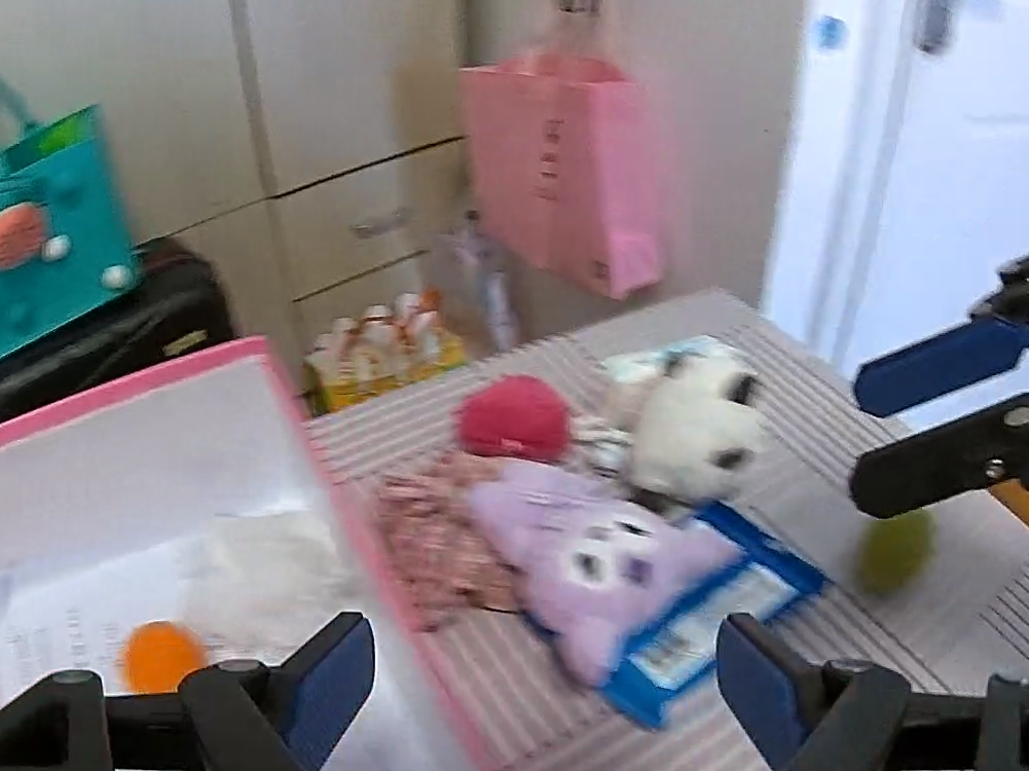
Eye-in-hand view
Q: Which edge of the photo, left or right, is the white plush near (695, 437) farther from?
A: left
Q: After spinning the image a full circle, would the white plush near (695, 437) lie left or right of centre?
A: right
